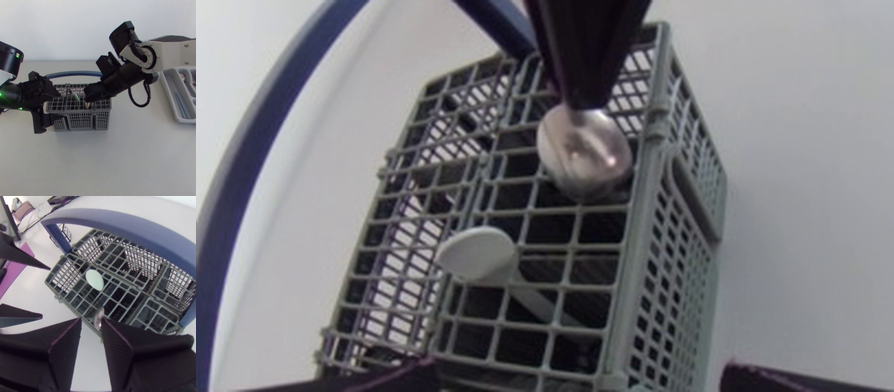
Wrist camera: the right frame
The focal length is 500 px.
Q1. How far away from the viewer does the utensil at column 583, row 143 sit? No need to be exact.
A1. Measured from the camera, the utensil at column 583, row 143 is 16 cm away.

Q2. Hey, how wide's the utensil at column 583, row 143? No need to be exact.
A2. From the image, the width of the utensil at column 583, row 143 is estimated at 3 cm.

